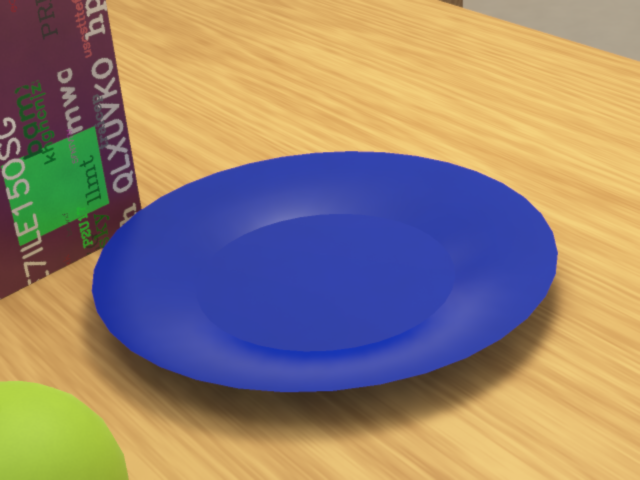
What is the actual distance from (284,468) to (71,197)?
0.602 ft

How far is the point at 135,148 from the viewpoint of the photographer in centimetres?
63.3

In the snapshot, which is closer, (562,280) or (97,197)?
(562,280)

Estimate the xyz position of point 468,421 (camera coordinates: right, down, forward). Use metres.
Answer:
(0.052, 0.064, 0.409)

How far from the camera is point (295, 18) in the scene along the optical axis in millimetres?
801

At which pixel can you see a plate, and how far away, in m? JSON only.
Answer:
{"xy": [324, 271], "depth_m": 0.497}

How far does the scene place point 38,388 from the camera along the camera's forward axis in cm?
34.1

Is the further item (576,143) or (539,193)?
(576,143)

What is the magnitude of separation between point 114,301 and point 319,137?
19.6 centimetres

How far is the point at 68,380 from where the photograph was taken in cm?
44.9

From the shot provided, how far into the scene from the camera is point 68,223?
0.519 meters

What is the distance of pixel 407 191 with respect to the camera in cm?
54.2

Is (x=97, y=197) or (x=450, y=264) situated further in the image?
(x=97, y=197)

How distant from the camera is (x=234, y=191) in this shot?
1.806 feet

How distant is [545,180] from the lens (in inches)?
22.19

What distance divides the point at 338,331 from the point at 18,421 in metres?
0.163

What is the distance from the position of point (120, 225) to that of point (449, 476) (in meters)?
0.224

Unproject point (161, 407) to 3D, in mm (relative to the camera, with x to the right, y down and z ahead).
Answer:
(-59, 62, 430)
